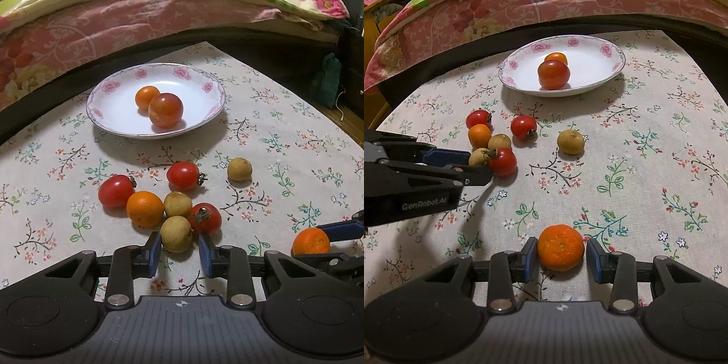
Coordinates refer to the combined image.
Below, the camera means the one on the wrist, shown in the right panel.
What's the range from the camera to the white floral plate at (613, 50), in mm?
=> 261 millimeters
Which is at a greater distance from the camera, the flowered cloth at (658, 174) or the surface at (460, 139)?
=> The surface at (460, 139)
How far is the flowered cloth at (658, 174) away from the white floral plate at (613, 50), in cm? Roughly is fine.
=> 21 centimeters
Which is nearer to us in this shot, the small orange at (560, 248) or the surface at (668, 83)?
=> The small orange at (560, 248)
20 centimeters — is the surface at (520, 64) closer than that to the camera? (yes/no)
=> No
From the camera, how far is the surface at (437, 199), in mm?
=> 117 millimeters
